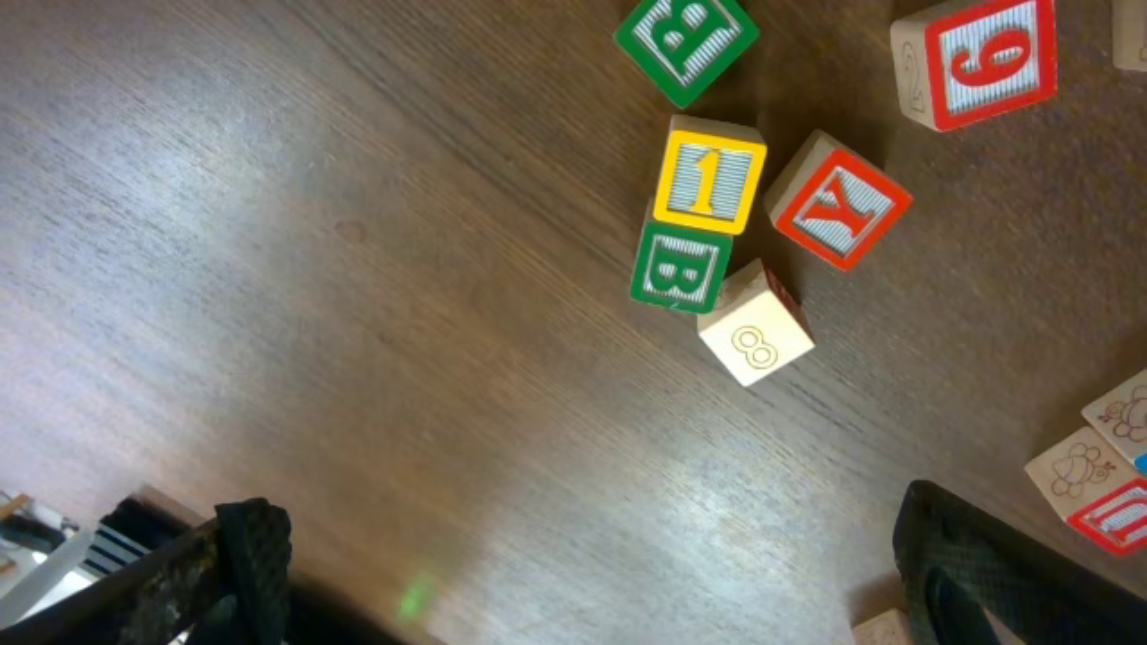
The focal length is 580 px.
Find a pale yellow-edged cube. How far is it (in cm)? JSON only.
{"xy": [755, 332], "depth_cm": 20.7}
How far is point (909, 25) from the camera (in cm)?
16.6
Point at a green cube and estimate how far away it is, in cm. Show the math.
Pixel: (683, 253)
Opposite edges: (636, 259), (722, 277)
Size in pixels = √((722 − 636)² + (277 − 259)²) = 88 px
True size ≈ 3.0 cm
Distance from the camera = focal length × true size / size in pixels = 580 × 3.0 / 88 = 19.8 cm
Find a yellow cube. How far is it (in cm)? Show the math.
Pixel: (714, 151)
Opposite edges: (700, 227), (721, 122)
Size in pixels = √((721 − 700)² + (227 − 122)²) = 107 px
True size ≈ 3.4 cm
Distance from the camera = focal length × true size / size in pixels = 580 × 3.4 / 107 = 18.4 cm
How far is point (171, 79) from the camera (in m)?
0.232
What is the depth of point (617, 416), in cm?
27.2
